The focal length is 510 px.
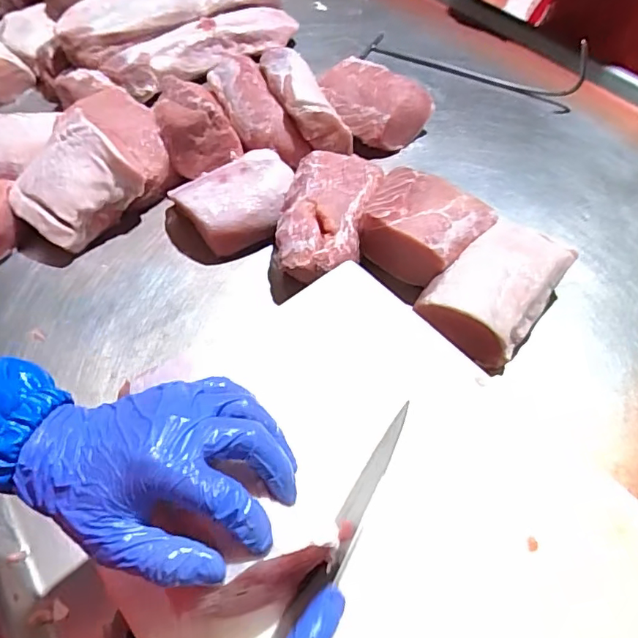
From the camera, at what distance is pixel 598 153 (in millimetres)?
779

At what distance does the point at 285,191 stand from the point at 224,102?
0.19 meters

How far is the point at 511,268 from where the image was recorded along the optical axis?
1.874 ft

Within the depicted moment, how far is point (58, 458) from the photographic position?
277mm

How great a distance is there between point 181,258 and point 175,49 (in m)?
0.40

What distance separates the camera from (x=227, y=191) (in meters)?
0.64

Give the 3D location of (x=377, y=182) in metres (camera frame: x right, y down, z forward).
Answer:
(0.075, -0.173, 0.651)

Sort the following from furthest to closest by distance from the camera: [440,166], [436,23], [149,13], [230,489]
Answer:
[436,23]
[149,13]
[440,166]
[230,489]

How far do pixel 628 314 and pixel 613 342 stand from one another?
49mm

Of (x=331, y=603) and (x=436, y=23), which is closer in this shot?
(x=331, y=603)

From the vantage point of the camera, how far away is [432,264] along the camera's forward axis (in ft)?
1.93

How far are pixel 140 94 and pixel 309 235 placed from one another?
435 mm

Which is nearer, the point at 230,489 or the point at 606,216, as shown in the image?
the point at 230,489

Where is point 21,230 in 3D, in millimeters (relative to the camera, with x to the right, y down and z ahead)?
(-378, -112, 653)

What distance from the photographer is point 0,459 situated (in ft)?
0.91

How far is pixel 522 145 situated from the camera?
2.579 feet

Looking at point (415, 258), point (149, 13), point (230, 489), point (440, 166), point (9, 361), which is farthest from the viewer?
point (149, 13)

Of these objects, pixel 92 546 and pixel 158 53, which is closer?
pixel 92 546

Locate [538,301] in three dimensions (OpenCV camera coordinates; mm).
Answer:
(242, -20, 567)

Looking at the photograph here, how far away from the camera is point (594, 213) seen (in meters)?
0.70

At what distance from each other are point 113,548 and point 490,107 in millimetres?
830

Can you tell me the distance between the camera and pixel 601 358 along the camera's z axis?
1.901 ft

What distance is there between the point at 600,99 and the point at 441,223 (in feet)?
1.55
